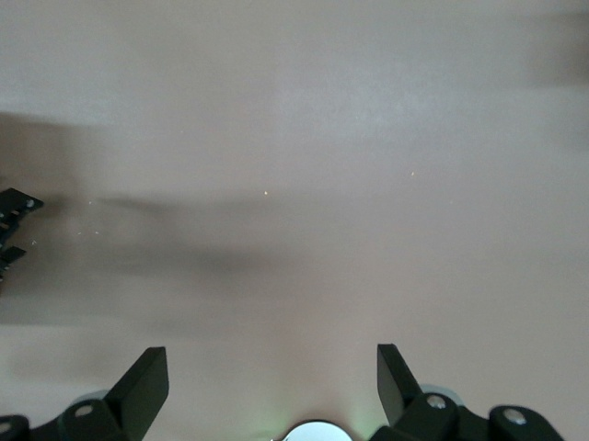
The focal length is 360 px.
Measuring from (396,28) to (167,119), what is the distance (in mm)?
391

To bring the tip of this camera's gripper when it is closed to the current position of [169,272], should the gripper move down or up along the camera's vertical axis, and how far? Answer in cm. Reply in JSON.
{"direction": "down", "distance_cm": 3.3}

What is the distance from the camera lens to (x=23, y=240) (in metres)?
0.650

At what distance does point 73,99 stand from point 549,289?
87.8 cm

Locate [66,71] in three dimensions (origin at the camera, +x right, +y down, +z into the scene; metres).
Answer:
(-0.378, -0.248, 0.579)

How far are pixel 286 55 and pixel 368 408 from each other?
25.94 inches

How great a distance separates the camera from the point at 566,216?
1.924 feet

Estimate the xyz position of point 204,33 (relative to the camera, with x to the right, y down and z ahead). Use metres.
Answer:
(-0.144, -0.297, 0.556)

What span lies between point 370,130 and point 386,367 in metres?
0.493

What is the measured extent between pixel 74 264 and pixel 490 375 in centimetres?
80.3

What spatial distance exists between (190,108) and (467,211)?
19.32 inches

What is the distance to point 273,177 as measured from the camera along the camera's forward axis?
600 mm

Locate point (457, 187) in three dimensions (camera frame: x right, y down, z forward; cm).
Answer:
(26.6, -5.6, 58.6)

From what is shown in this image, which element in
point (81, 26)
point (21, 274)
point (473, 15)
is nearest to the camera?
point (473, 15)

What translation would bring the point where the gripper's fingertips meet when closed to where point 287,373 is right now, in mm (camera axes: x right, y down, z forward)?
(-7, 232, 519)

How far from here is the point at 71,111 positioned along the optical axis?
0.593 metres

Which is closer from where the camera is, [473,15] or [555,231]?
[473,15]

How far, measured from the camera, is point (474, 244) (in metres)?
0.606

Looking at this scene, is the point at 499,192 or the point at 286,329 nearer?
the point at 499,192

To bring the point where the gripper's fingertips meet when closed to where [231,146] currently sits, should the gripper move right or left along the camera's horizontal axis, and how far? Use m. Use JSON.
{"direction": "left", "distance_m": 0.098}

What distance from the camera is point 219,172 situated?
603 mm

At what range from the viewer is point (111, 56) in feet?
1.871

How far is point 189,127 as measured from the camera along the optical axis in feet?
1.932

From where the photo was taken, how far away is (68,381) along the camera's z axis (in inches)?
28.19

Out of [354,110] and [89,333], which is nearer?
[354,110]

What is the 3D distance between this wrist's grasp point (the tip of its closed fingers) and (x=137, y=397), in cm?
6.1

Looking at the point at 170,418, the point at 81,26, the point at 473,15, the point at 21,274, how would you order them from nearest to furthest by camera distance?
1. the point at 473,15
2. the point at 81,26
3. the point at 21,274
4. the point at 170,418
